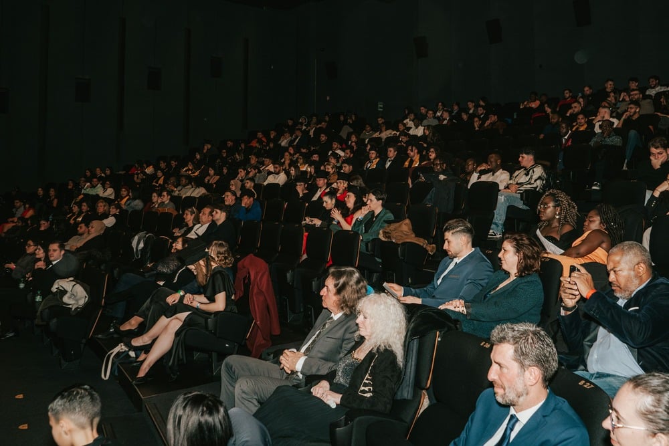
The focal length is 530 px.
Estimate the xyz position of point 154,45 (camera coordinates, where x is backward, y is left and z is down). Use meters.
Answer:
(-13.74, 4.70, -4.64)

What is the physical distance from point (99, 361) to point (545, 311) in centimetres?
388

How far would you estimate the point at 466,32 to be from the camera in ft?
41.0

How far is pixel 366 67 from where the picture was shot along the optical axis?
14.2m

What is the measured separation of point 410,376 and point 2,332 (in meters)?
5.17

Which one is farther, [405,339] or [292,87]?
[292,87]

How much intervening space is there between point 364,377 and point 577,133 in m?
5.51

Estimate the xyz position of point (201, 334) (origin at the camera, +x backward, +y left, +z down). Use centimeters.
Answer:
(-380, 96, 81)

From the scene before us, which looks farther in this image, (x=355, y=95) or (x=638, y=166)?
(x=355, y=95)

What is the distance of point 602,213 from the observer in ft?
12.0

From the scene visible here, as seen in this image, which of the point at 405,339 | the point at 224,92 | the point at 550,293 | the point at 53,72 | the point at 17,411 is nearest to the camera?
the point at 405,339

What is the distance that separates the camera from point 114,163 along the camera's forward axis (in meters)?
13.3

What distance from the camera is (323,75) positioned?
15320 mm

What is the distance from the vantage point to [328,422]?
2.43 meters

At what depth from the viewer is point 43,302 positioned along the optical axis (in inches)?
198

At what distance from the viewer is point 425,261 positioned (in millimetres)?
5016

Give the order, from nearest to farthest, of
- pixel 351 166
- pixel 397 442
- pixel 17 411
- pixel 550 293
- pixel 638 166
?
pixel 397 442, pixel 550 293, pixel 17 411, pixel 638 166, pixel 351 166

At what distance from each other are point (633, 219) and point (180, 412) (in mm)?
3493

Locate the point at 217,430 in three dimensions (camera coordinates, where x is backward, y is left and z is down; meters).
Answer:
(-1.83, 0.40, 0.72)

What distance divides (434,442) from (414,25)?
41.0ft

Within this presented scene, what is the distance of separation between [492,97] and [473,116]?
2.86 m

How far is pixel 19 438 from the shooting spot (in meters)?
3.31
